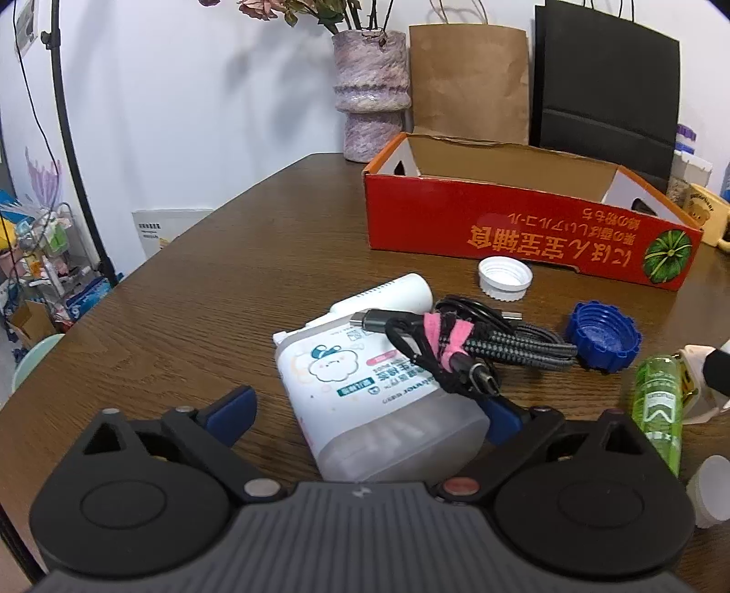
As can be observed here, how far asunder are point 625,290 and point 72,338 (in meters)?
0.49

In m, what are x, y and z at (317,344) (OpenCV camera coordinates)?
(-0.020, 0.017, 0.148)

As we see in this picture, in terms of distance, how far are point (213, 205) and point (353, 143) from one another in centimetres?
50.5

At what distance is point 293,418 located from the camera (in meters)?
0.16

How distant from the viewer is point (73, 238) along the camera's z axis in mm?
1150

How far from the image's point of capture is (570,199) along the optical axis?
8.56 inches

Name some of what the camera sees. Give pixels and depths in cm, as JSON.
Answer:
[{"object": "brown tabletop", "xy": [205, 283], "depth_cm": 27.2}, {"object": "white soap bottle", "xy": [365, 387], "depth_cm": 12.6}, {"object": "red cardboard box", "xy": [524, 227], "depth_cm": 24.5}]

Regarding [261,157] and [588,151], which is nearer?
[588,151]

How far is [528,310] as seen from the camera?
0.22 meters

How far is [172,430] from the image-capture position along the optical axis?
2.98 inches

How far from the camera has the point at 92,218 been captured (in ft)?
1.80

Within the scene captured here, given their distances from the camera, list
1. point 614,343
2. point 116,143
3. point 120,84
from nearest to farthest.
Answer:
point 614,343 → point 120,84 → point 116,143

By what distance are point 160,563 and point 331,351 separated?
0.370 feet

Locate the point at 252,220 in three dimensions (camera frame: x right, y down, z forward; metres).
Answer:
(-0.129, -0.098, 0.373)

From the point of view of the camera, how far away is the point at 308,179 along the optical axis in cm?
49.2

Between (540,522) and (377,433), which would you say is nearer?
(540,522)

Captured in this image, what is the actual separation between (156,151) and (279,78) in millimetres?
474

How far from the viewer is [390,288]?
20.1 cm
